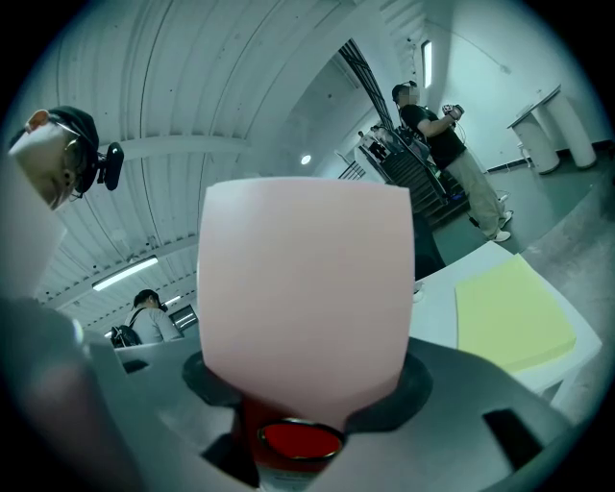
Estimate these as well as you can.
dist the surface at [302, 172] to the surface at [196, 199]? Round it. 6.0 meters.
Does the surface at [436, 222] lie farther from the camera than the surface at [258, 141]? Yep.
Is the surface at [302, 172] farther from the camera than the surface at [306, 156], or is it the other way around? The surface at [302, 172].
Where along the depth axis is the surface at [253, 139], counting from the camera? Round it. 1.4 meters.
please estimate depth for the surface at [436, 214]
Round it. 2.5 meters.
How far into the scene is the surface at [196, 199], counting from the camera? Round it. 1.8 meters.
